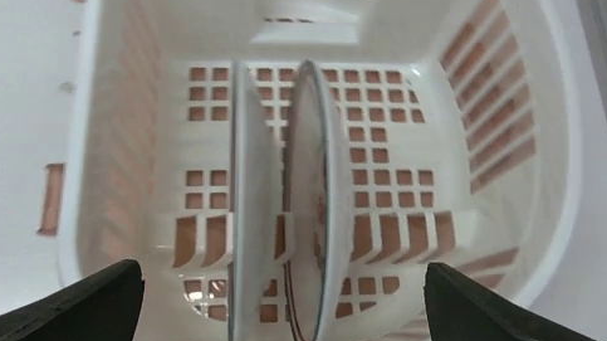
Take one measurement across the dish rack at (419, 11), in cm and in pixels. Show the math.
Actual size ≈ 31.6 cm
Opposite edges: (69, 154), (577, 154)
Size in pixels = 577 - 69 = 508 px
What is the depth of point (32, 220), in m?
0.438
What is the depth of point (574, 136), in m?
0.320
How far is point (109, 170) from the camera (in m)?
0.329
